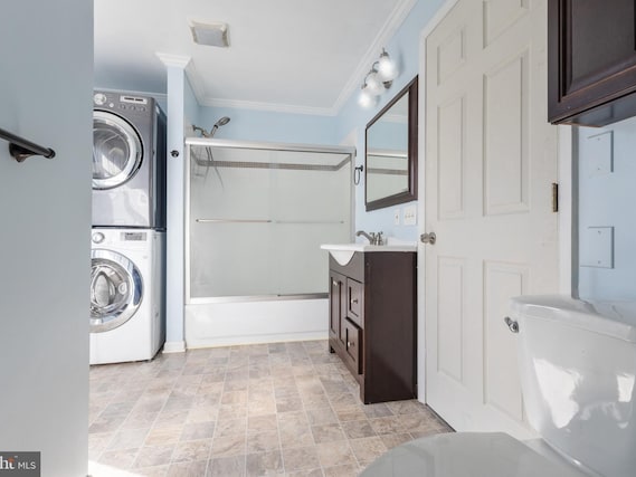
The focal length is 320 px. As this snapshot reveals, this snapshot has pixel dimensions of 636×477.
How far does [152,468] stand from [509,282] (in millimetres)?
1595

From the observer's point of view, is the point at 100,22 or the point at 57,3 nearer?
the point at 57,3

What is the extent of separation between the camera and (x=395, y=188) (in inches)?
87.0

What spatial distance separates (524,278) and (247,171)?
2588 millimetres

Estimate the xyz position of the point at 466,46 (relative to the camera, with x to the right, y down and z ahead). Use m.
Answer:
(0.68, -0.88, 1.46)

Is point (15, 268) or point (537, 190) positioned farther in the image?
point (537, 190)

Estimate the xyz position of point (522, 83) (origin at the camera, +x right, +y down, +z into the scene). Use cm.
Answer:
(75, -57, 116)

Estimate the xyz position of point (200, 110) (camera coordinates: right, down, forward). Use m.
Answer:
(-1.27, -1.40, 3.49)

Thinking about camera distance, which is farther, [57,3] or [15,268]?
[57,3]

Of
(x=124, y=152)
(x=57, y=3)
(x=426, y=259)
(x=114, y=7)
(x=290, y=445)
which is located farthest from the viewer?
(x=124, y=152)

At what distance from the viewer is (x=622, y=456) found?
1.97 feet

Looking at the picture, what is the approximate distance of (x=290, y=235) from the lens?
3.28 meters

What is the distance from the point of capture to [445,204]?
5.32 feet

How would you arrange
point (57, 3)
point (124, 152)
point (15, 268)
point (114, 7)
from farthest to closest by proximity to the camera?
point (124, 152) → point (114, 7) → point (57, 3) → point (15, 268)

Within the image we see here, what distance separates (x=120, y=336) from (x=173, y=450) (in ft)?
4.33

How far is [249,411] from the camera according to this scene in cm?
173

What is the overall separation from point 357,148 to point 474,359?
2173mm

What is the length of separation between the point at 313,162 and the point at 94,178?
1873 millimetres

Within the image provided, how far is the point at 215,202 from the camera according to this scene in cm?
305

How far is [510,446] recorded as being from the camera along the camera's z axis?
27.8 inches

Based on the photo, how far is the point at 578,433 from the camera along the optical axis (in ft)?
2.24

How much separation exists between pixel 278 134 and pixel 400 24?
190cm

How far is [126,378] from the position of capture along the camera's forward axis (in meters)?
2.18
